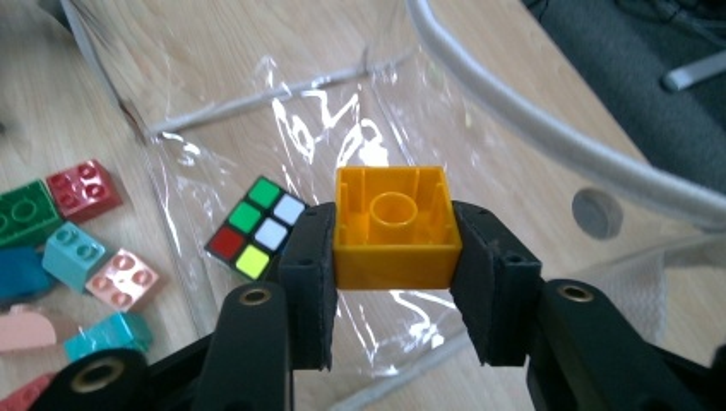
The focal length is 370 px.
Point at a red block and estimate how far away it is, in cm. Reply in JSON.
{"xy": [84, 192], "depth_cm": 24.3}
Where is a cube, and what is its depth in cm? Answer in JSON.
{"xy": [249, 240], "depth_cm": 21.4}
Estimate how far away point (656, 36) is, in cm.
142.2
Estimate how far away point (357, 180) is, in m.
0.120
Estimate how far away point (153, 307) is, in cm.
24.7
